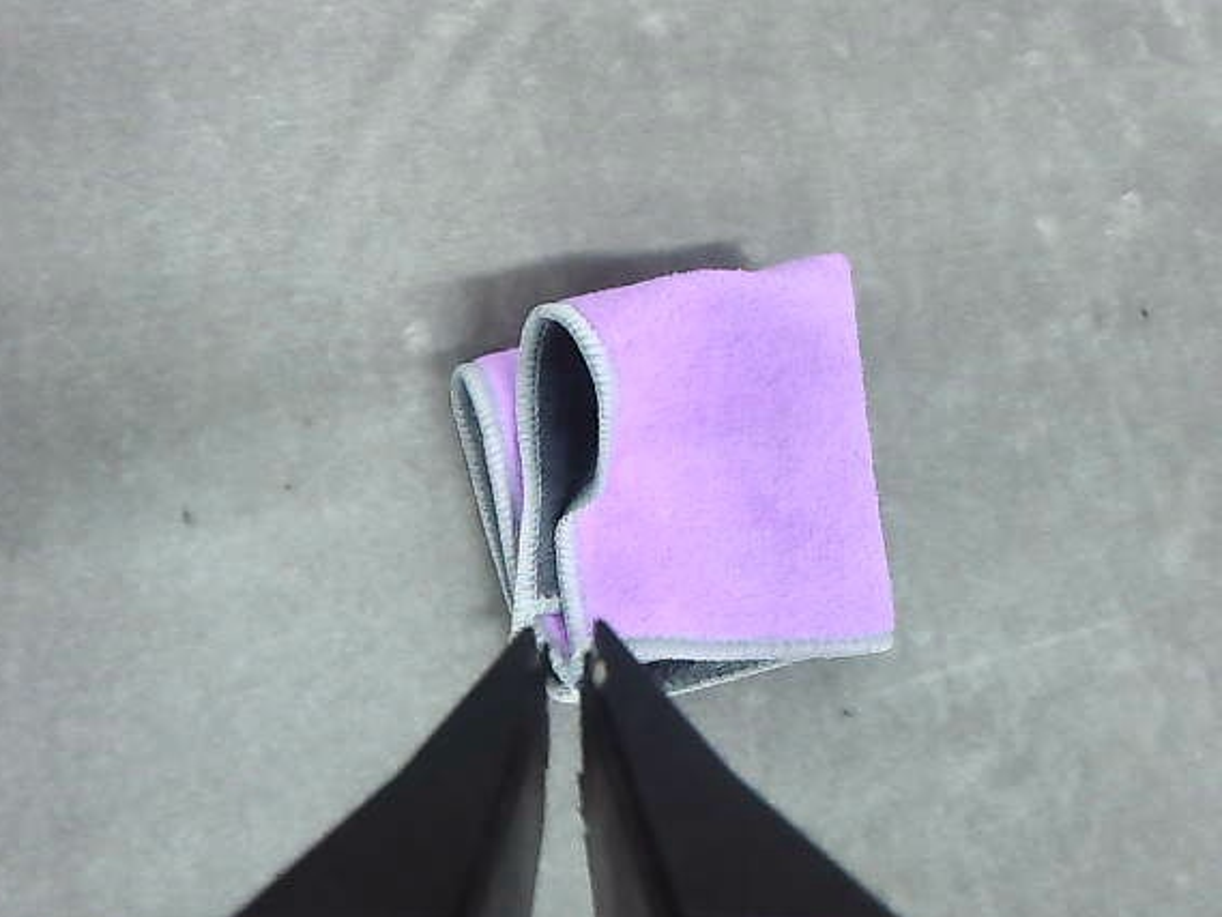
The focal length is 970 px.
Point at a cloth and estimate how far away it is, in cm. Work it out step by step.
Position in the image: (666, 445)
Endpoints: (479, 507), (871, 456)
Span in the image = sqrt((871 - 479)**2 + (507 - 456)**2) = 395 px
Actual span ~ 13.3 cm
Depth = focal length * actual span / span in the image = 970 * 13.3 / 395 = 32.7 cm
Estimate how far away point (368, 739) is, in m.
0.284
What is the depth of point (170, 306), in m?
0.290
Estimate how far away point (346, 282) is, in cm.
30.6
